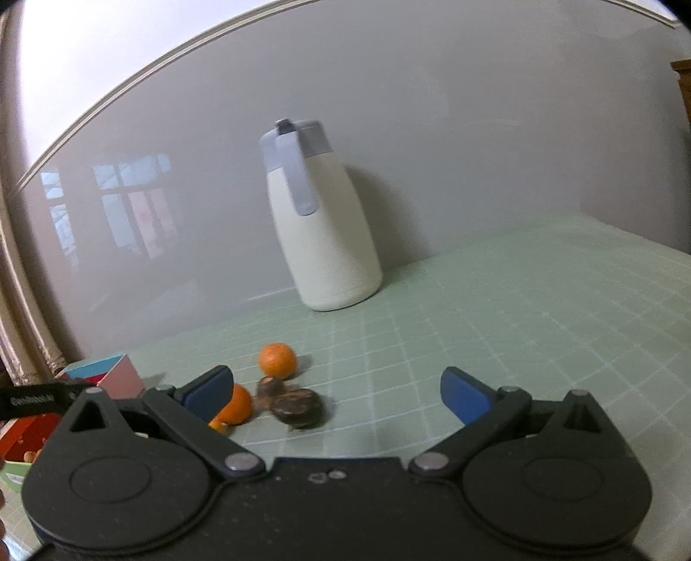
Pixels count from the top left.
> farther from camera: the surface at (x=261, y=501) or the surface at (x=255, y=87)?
Probably the surface at (x=255, y=87).
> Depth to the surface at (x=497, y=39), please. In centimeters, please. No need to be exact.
I'd say 39 centimeters.
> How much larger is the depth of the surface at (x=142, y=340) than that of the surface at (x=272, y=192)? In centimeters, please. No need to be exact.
About 21 centimeters further away.
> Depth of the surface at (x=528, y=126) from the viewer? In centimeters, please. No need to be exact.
I'd say 44 centimeters.
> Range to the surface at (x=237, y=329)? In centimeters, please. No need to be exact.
The camera is 49 centimeters from the surface at (x=237, y=329).
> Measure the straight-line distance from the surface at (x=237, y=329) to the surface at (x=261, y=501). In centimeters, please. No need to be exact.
47 centimeters or so.
